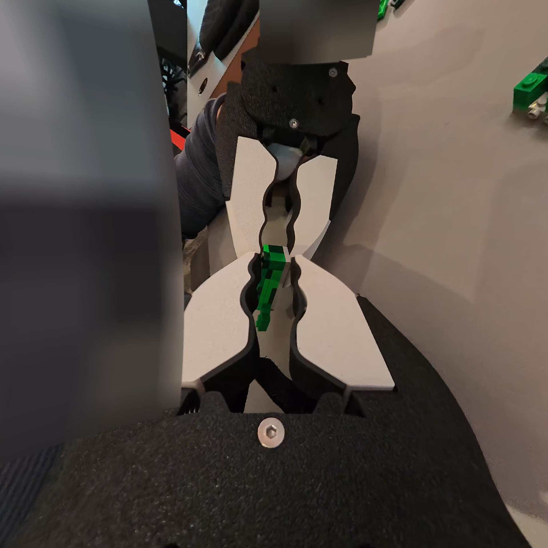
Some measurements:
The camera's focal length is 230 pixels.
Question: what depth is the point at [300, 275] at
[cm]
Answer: 10.7 cm

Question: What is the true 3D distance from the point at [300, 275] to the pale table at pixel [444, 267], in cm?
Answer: 8.8 cm

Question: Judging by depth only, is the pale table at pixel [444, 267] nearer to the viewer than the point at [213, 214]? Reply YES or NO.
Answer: YES

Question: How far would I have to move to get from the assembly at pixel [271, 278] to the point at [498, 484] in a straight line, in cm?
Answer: 14.0 cm

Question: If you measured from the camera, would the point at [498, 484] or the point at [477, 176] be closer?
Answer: The point at [498, 484]

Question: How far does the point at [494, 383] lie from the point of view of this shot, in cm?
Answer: 10.6 cm

